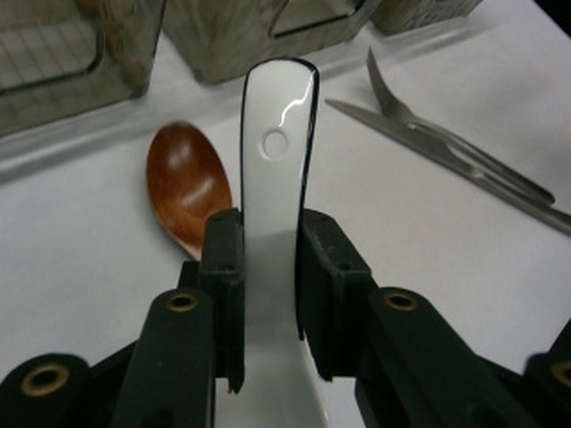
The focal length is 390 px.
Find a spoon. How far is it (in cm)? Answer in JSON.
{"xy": [186, 179], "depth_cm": 19.0}
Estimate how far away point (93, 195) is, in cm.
18.6
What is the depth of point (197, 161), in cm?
19.3
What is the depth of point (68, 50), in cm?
15.8
